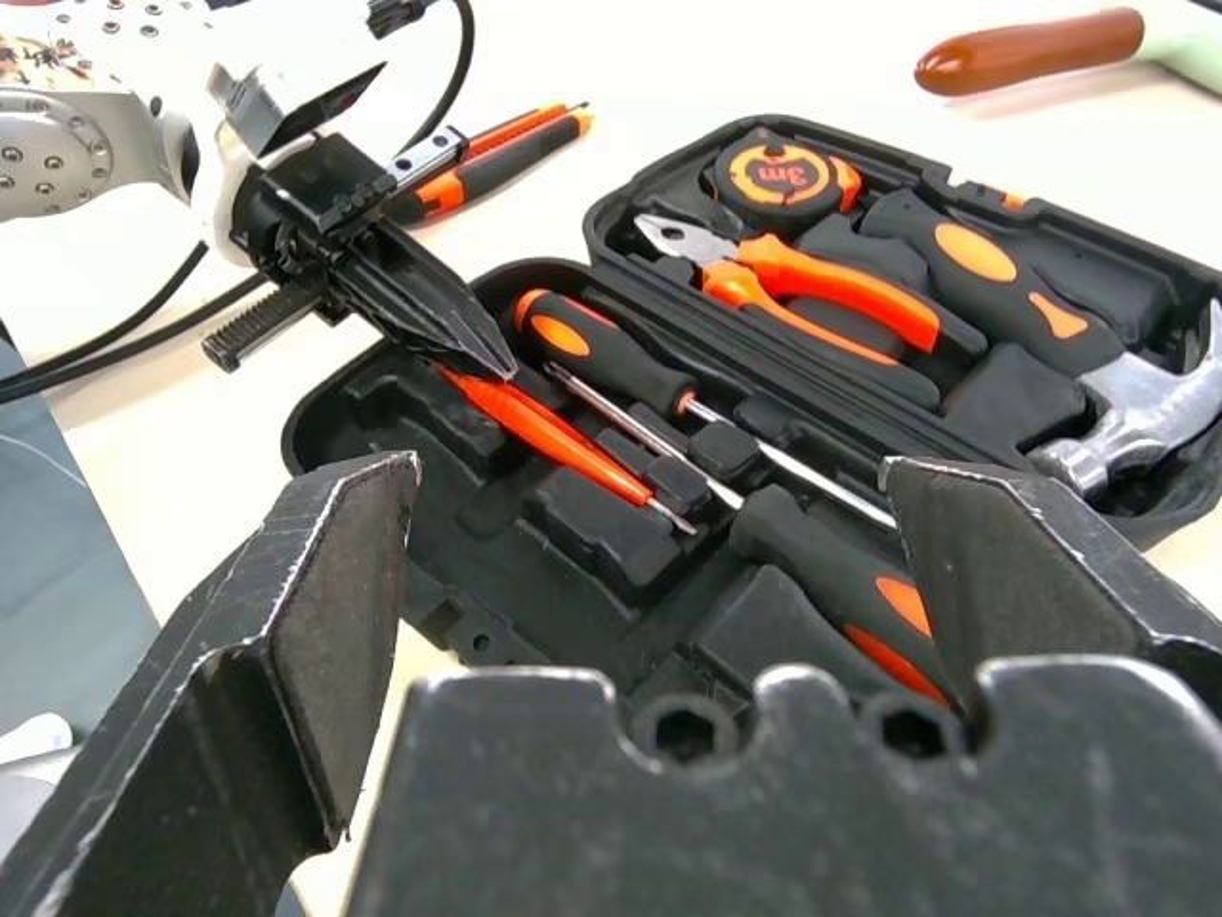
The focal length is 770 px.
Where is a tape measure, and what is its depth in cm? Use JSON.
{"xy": [774, 180], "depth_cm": 33.9}
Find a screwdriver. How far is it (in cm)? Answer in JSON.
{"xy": [531, 421], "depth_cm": 26.0}
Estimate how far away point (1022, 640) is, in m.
0.072
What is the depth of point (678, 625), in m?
0.223
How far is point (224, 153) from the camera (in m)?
0.236
